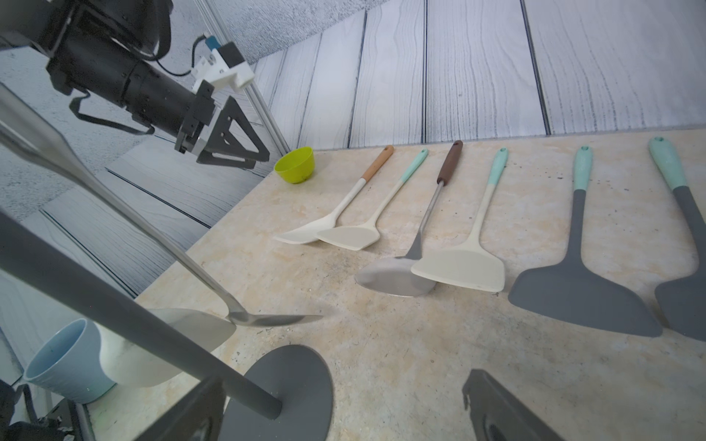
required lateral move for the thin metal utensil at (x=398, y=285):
right
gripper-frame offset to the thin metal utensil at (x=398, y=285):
right 57 mm, then down 93 mm, then forward 174 mm
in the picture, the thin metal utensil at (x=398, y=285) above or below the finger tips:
above
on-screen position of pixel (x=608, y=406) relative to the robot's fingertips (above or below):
below
